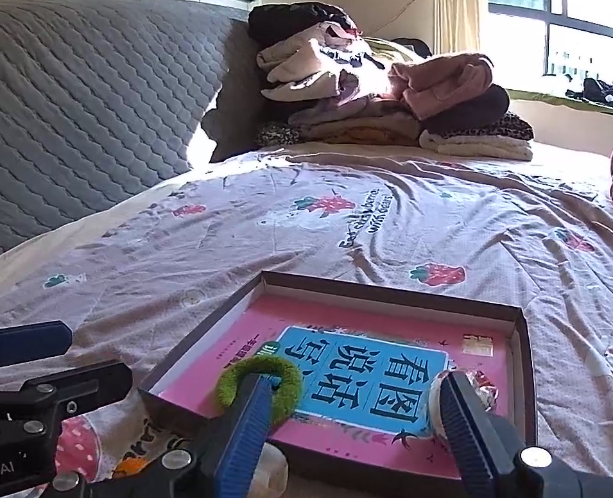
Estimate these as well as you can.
real distance the spot at <461, 47> to the spot at <386, 314> = 2481 mm
the spot at <92, 80> or the spot at <141, 427> in front = the spot at <141, 427>
the spot at <294, 246> depth (from camera) = 591 mm
farther item, the spot at <386, 314> vs the spot at <461, 47> = the spot at <461, 47>
the spot at <350, 27> depth from viewpoint = 1374 mm
depth to the spot at <305, 119> = 1411 mm
